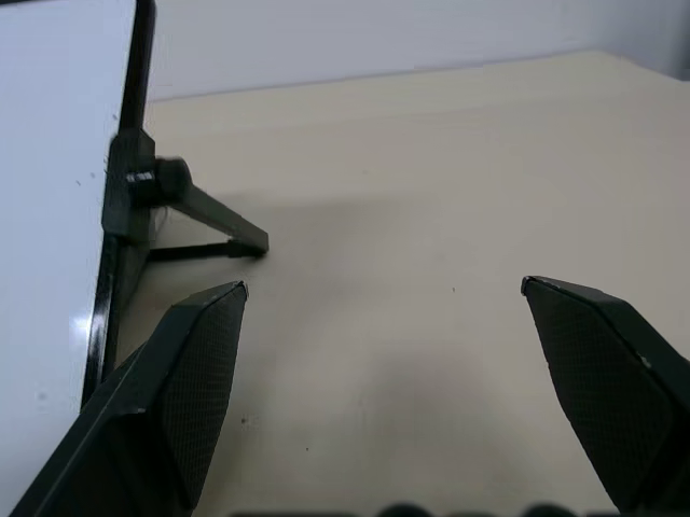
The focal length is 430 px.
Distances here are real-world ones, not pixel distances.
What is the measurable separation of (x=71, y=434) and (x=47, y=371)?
6.7 centimetres

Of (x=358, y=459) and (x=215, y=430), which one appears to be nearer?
(x=215, y=430)

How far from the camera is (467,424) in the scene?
140 millimetres

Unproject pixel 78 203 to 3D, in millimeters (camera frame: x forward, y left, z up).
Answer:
(126, 78, 17)

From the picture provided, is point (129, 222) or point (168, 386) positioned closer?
point (168, 386)

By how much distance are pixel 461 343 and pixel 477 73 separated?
40.2 cm

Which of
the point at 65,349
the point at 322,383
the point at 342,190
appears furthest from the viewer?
the point at 342,190

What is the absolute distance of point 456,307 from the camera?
0.620ft

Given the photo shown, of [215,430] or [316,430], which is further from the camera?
[316,430]

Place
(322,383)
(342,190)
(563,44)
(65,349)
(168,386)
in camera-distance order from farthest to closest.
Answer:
(563,44) > (342,190) > (322,383) > (65,349) > (168,386)

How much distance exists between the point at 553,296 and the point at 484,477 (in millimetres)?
66

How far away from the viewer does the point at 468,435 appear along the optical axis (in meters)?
0.14

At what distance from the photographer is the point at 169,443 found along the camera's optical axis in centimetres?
6.2

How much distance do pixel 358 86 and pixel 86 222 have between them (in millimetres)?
419

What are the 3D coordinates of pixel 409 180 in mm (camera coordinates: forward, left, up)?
(290, -47, 53)

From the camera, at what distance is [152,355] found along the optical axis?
0.07 m

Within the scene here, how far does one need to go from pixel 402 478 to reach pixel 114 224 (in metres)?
0.12

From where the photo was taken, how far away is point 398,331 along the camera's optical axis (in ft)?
0.60

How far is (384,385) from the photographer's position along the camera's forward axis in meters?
0.16

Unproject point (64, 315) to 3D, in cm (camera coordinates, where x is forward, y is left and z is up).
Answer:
(11.5, 7.5, -1.6)

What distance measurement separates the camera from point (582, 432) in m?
0.08

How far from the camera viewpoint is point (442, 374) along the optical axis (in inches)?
6.30

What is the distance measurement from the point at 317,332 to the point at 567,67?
0.44m
